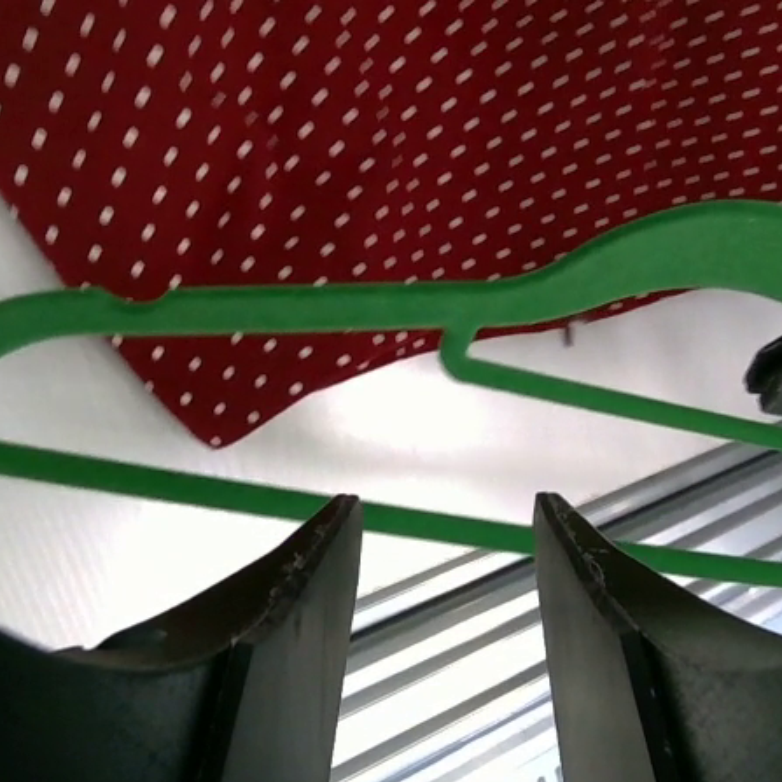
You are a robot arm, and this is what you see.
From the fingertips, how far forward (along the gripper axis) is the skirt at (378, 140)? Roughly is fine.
16 cm more.
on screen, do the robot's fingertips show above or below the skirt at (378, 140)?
The robot's fingertips appear below the skirt at (378, 140) in the picture.
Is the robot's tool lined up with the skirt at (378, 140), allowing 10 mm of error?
no
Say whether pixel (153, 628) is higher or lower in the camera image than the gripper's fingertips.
Pixel (153, 628) is lower in the camera image.
